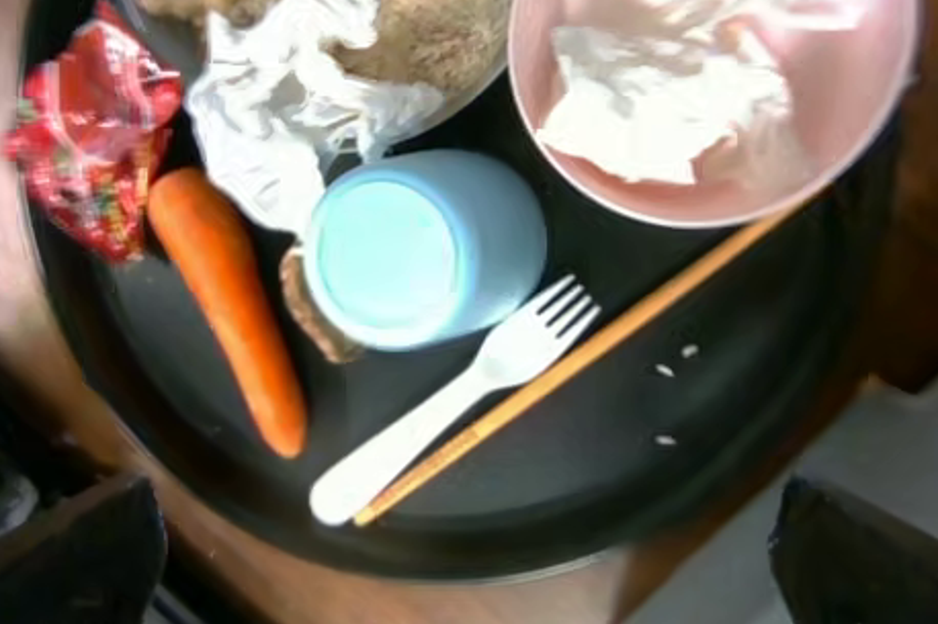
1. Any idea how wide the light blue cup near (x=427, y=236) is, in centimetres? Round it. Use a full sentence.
The true width of the light blue cup near (x=427, y=236) is 6 centimetres.
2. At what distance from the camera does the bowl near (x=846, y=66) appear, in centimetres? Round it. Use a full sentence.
The distance from the camera to the bowl near (x=846, y=66) is 21 centimetres.
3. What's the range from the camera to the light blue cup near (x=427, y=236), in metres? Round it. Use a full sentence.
The z-distance from the camera to the light blue cup near (x=427, y=236) is 0.20 metres.
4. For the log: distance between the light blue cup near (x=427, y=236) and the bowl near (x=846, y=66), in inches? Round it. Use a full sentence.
The light blue cup near (x=427, y=236) and the bowl near (x=846, y=66) are 6 inches apart.
